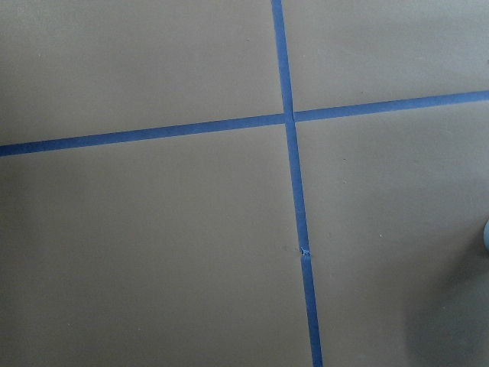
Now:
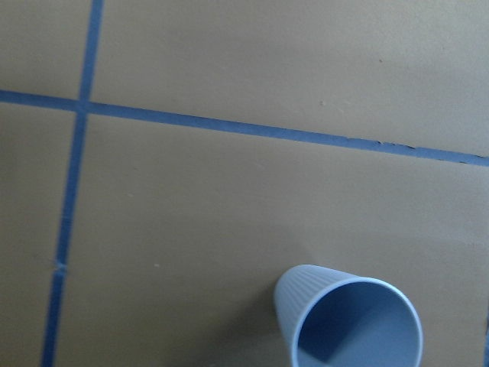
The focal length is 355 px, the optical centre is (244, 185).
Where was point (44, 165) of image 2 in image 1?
[272, 173]
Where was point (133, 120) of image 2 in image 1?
[332, 118]
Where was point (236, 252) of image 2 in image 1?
[443, 210]
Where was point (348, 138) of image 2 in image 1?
out of view
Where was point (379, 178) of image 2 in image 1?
out of view
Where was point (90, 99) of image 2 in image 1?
[294, 110]
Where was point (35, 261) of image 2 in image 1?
[284, 253]
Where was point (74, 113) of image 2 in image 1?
[284, 125]
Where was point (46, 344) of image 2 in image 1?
[309, 317]
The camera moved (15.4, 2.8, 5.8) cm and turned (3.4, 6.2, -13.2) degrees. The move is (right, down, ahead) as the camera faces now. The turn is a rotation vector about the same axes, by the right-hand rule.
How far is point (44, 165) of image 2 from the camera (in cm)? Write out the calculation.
Same point in image 1: (272, 173)
Lens distortion: small
Corrected for the turn = (272, 173) rotated by (-3.4, -6.2, 13.2) degrees = (233, 196)
Disparity in x = 233 - 44 = 189 px
Pixels from centre = 233 - 244 = -11 px
Depth = (focal length * move right - pixels from centre * move ahead) / disparity = (355 * 15.4 - (-11) * 5.8) / 189 = (5467 - (-63.8)) / 189 = 5530.8 / 189 = 29.3 cm
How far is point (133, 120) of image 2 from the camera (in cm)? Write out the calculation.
Same point in image 1: (332, 118)
Lens distortion: small
Corrected for the turn = (332, 118) rotated by (-3.4, -6.2, 13.2) degrees = (302, 157)
Disparity in x = 302 - 133 = 169 px
Pixels from centre = 302 - 244 = 58 px
Depth = (focal length * move right - pixels from centre * move ahead) / disparity = (355 * 15.4 - 58 * 5.8) / 169 = (5467 - 336.4) / 169 = 5130.6 / 169 = 30.4 cm
